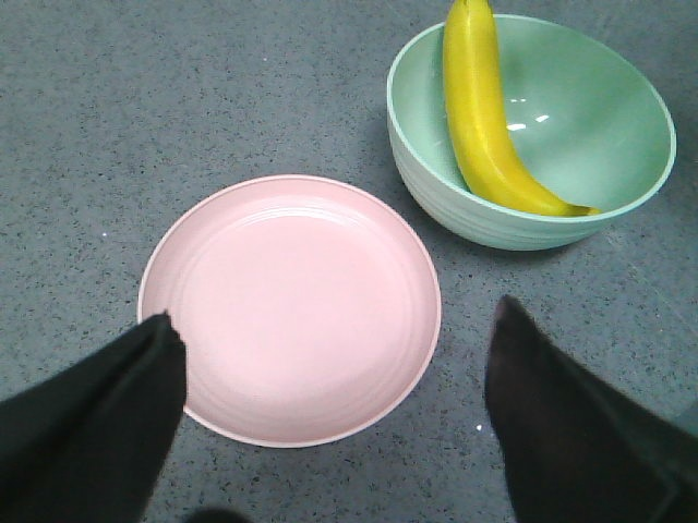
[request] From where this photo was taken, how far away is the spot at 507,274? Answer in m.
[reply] 0.404
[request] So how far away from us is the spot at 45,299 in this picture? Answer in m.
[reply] 0.365
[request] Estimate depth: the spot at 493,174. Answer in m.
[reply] 0.379
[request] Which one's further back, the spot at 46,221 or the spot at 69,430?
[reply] spot at 46,221
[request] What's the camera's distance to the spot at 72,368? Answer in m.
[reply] 0.084
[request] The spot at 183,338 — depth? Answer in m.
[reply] 0.347
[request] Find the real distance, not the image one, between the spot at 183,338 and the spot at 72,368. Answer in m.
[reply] 0.275
